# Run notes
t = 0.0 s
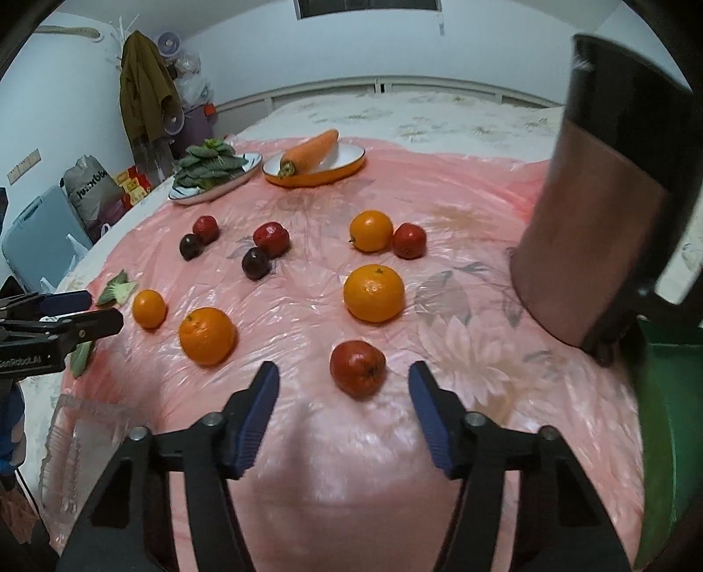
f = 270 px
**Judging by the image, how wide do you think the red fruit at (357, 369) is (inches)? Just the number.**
1.4

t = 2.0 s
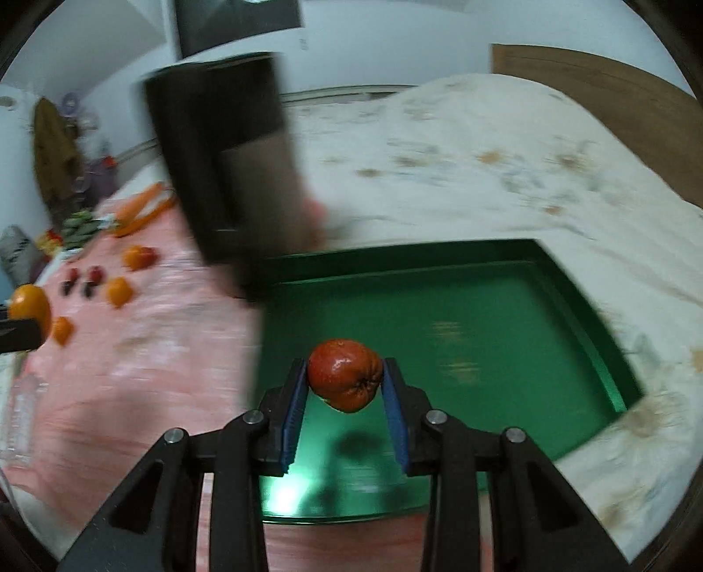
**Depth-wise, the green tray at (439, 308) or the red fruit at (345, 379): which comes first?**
red fruit

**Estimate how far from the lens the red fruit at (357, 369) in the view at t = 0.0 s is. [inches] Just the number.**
5.7

